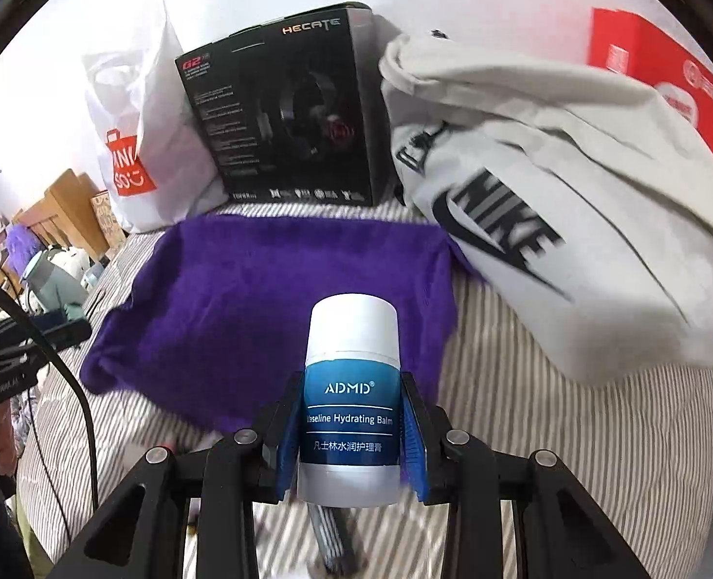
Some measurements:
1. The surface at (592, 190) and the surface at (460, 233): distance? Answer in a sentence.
distance from the surface at (592, 190) to the surface at (460, 233) is roughly 0.118 metres
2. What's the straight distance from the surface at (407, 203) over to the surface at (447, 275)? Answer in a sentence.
The straight-line distance between the surface at (407, 203) and the surface at (447, 275) is 0.113 metres.
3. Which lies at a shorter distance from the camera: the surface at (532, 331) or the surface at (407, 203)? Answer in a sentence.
Comparing the surface at (532, 331) and the surface at (407, 203), the smaller distance from the camera belongs to the surface at (532, 331).
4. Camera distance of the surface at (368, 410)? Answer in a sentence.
The surface at (368, 410) appears at a camera distance of 0.086 metres.
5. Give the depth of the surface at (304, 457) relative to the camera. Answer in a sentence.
The depth of the surface at (304, 457) is 0.085 metres.
